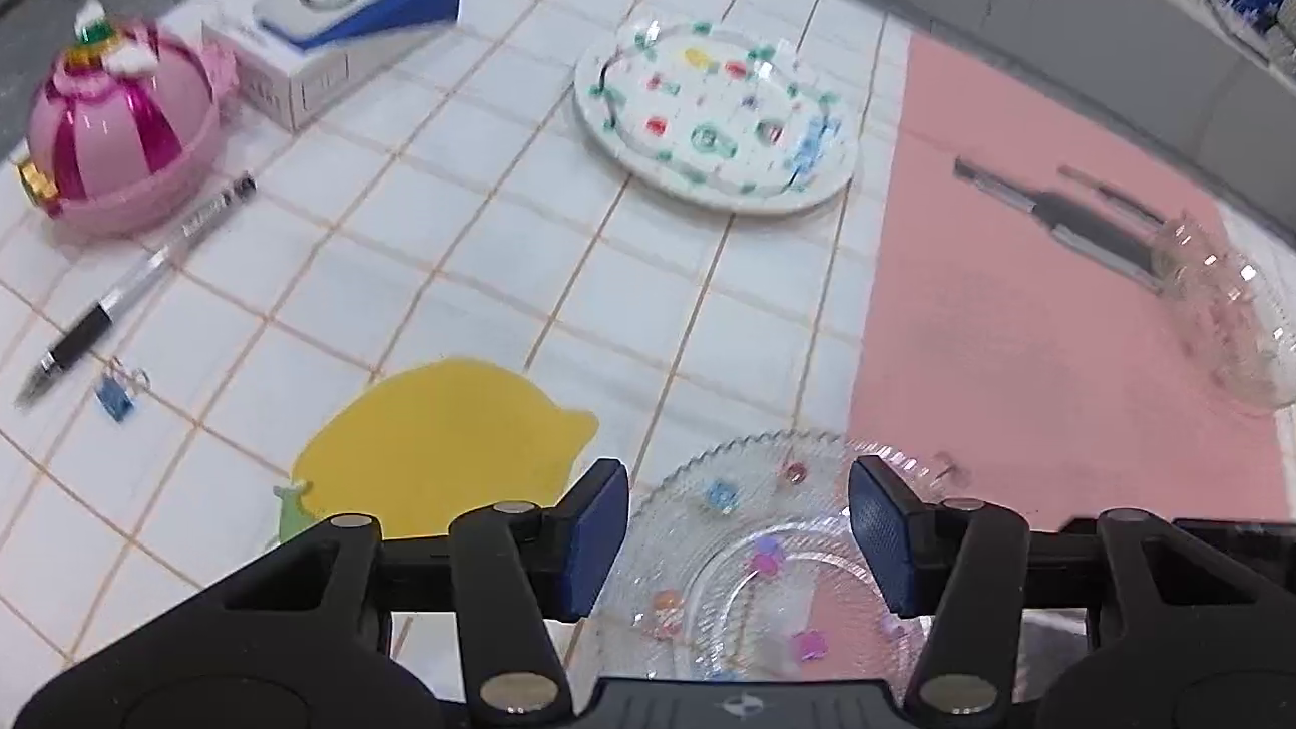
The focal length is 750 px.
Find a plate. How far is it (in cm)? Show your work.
Pixel: (713, 113)
Opposite edges: (575, 76), (856, 157)
Size in the image = √((856 - 575)² + (157 - 76)²) = 292 px
Physical size ≈ 14.3 cm
Distance = focal length · physical size / size in the image = 750 · 14.3 / 292 = 36.7 cm
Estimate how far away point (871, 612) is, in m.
0.24
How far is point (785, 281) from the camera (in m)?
0.32
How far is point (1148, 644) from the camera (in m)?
0.06
